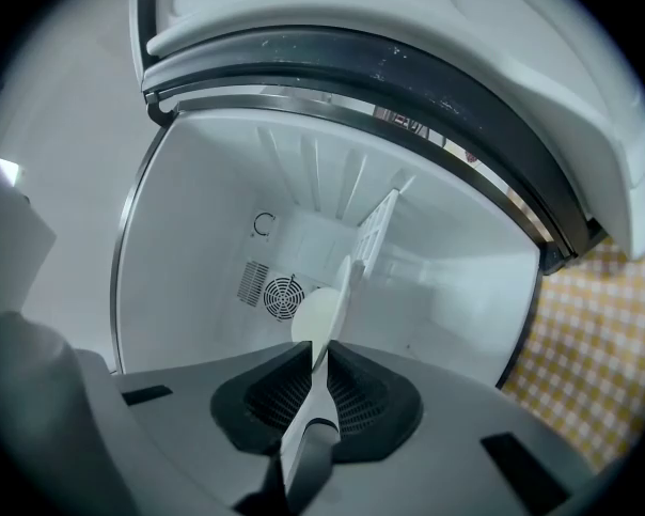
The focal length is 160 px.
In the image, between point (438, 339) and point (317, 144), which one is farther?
point (438, 339)

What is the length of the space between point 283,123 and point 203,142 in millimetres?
112

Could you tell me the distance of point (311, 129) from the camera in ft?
0.33

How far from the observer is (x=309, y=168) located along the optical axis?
15.2 centimetres

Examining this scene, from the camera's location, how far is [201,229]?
19.9cm

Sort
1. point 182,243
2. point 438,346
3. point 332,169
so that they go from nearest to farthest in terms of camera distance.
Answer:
point 332,169, point 182,243, point 438,346

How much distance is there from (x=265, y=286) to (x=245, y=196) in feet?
0.57

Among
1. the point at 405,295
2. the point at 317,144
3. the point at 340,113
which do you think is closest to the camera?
the point at 340,113

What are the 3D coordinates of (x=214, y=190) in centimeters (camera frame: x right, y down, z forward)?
(-15.2, -9.7, 19.4)

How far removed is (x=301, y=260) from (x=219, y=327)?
0.24 m

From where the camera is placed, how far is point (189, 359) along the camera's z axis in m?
0.22

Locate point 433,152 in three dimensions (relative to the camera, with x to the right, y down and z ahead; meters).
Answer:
(0.079, -0.076, 0.092)

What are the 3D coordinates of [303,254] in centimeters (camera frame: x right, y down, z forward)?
(-3.5, -0.6, 30.0)

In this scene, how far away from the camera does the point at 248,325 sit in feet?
0.98

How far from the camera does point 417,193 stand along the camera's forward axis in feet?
0.41

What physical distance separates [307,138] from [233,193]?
18.2 centimetres

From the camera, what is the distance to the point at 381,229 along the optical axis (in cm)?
13.4

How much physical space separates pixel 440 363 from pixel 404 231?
7.75 inches

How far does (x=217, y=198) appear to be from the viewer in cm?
20.6

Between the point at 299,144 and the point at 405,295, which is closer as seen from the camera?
the point at 299,144

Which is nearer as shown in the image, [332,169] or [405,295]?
[332,169]

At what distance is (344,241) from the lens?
11.71 inches

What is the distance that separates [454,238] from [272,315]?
0.32m
